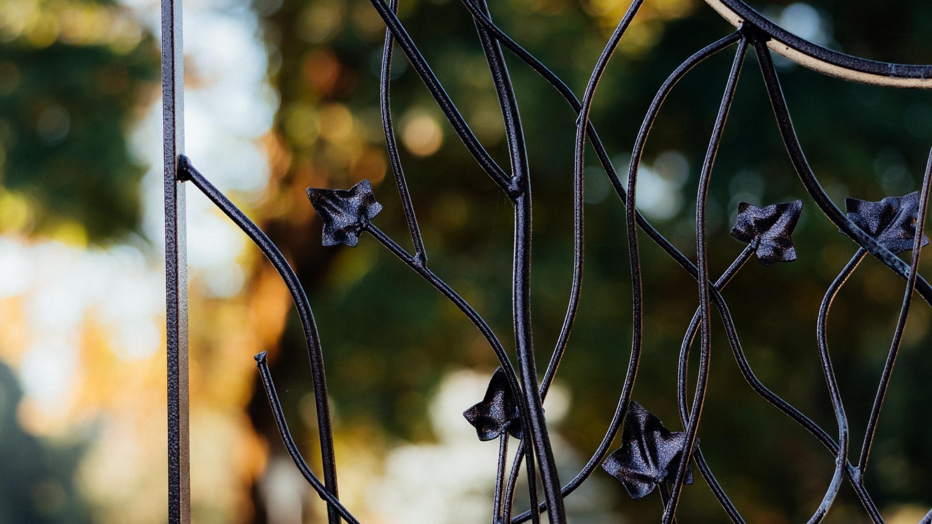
**How much jaw opening does the curved iron rod at 301,311 require, in centimeters?**
1.0cm

**Estimate depth: the iron leaf ornament at 646,453. Use centimeters.**
75.9cm

**What width must the gripper clear to close on the iron leaf ornament at 646,453, in centimeters?**
6.4cm

**Tell me the distance from the viewpoint to the curved iron rod at 301,311. Use centimeters.**
78.2cm

